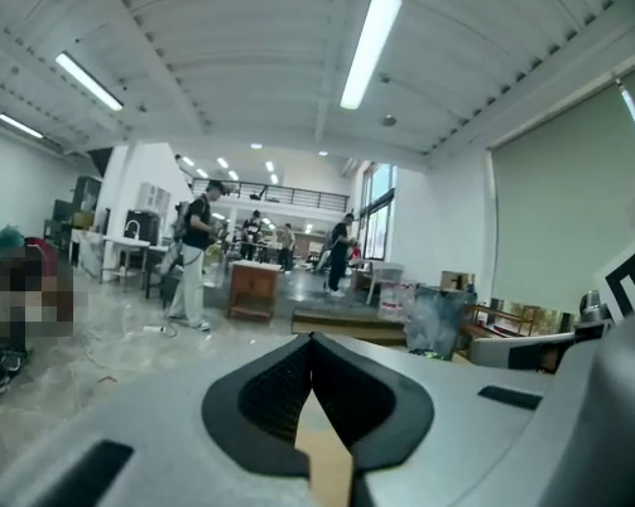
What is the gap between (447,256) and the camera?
7.777 ft

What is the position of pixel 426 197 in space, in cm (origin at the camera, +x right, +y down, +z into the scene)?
(184.4, -92.5, 293.8)

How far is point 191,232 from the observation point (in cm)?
177.5

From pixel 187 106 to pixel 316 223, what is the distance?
3.858 m

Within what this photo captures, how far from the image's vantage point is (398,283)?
275.8 centimetres

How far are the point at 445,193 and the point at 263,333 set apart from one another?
3100mm

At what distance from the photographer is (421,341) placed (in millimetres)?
1914

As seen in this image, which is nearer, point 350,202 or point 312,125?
point 312,125

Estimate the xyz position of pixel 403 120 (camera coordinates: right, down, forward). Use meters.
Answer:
(1.157, -1.733, 2.085)

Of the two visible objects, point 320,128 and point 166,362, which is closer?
point 166,362

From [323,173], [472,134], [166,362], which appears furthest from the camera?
[323,173]

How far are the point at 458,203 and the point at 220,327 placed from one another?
11.028 ft

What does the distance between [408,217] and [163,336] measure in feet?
13.411

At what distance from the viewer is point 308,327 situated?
2.299 metres

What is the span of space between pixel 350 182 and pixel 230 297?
4.270 meters

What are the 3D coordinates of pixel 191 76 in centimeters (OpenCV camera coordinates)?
(-144.5, -204.7, 141.9)

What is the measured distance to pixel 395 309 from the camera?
2624 millimetres

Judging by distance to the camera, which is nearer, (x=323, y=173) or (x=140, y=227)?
(x=140, y=227)

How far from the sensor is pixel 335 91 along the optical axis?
175.4cm

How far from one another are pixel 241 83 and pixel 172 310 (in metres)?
2.820

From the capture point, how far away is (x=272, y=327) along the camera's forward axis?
2326mm

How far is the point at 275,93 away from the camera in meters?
1.843

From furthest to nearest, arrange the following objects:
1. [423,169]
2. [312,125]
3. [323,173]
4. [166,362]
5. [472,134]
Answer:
[323,173] > [423,169] > [312,125] > [472,134] > [166,362]
